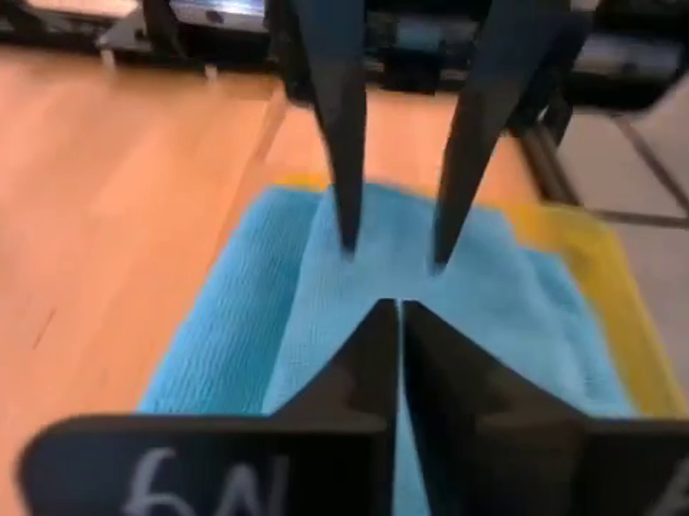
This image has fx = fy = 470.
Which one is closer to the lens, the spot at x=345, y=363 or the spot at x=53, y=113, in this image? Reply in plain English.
Comparing the spot at x=345, y=363 with the spot at x=53, y=113, the nearer to the camera is the spot at x=345, y=363.
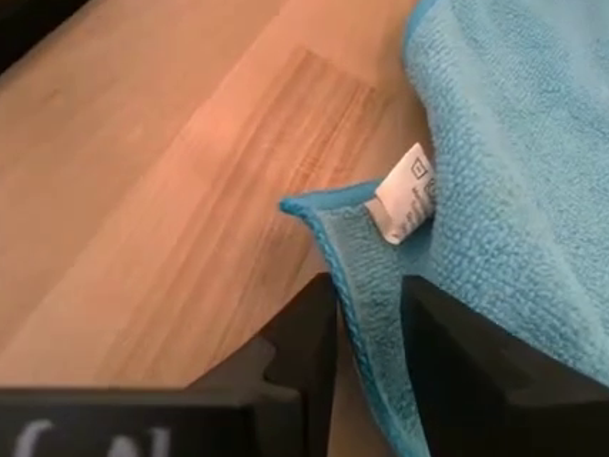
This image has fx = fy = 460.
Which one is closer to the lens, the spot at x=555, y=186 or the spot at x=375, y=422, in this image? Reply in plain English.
Comparing the spot at x=555, y=186 with the spot at x=375, y=422, the nearer to the camera is the spot at x=375, y=422.
